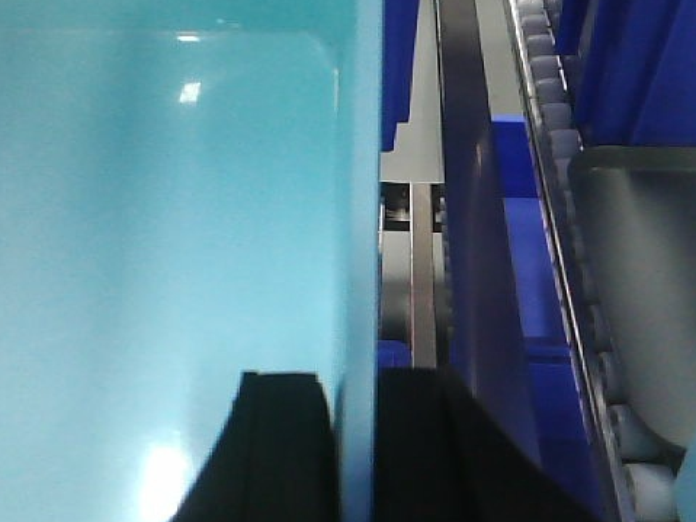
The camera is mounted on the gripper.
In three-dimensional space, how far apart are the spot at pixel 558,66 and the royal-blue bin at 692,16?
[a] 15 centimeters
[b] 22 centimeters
[a]
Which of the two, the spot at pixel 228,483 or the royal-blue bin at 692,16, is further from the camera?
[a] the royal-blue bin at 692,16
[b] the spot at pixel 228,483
[a]
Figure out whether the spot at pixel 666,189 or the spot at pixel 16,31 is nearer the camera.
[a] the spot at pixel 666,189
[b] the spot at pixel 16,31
[b]
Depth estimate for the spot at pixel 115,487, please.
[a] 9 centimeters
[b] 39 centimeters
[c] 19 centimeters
[c]
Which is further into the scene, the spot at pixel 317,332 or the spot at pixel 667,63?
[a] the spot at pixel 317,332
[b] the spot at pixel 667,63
[b]
